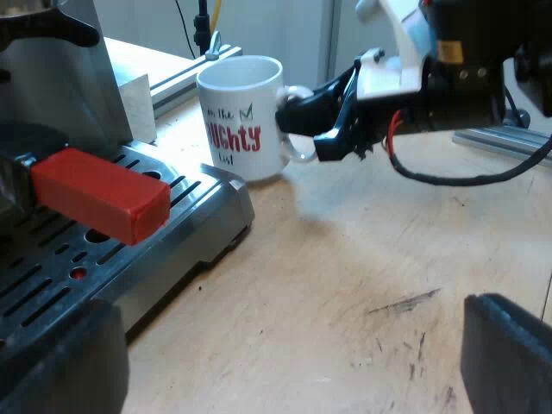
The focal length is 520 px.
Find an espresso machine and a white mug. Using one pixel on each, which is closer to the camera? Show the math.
Espresso machine: pixel (60, 78), depth ~ 38.9 cm
White mug: pixel (241, 116), depth ~ 46.1 cm
Comparison: 38.9 < 46.1
Answer: espresso machine
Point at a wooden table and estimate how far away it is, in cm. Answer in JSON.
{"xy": [362, 285], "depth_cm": 41.8}
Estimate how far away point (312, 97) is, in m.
0.453
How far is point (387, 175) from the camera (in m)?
0.550
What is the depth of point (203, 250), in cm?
40.1
